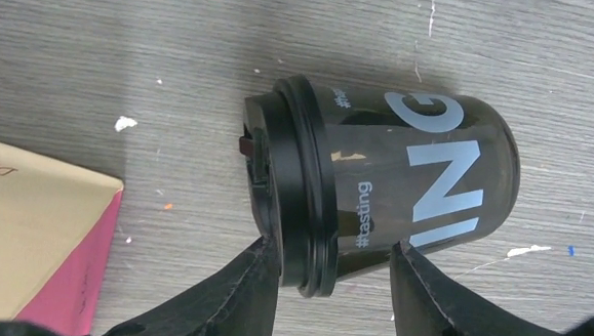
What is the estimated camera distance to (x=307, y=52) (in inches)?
8.36

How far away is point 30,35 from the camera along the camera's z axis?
208 mm

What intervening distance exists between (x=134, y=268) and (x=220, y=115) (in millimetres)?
99

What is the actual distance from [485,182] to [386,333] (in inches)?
5.76

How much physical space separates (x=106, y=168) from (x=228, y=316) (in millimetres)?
168

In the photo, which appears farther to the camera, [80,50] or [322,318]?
[322,318]

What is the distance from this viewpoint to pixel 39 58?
212mm

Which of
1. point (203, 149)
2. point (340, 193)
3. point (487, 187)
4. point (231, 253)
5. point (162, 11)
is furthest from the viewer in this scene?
point (231, 253)

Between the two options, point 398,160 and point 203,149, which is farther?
point 203,149

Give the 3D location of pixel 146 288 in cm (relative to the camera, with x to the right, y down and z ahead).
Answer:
(-8.3, 6.8, 25.3)

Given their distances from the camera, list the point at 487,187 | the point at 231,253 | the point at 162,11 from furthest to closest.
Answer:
the point at 231,253 > the point at 162,11 > the point at 487,187

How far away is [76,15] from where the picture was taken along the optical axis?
0.21 m

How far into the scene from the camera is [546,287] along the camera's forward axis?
0.26 m

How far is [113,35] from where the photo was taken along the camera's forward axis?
20.9 centimetres

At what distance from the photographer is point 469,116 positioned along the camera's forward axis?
0.17m

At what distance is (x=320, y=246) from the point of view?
14.3 centimetres

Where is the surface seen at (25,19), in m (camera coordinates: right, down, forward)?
(-0.116, -0.063, 0.206)

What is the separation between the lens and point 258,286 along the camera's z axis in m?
0.11

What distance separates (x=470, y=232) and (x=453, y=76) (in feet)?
0.28

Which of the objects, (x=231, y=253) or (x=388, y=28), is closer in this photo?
(x=388, y=28)

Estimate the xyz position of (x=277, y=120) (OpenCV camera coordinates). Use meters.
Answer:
(-0.006, -0.015, 0.147)

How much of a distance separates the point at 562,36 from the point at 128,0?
204mm

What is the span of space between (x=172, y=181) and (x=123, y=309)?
3.37 inches
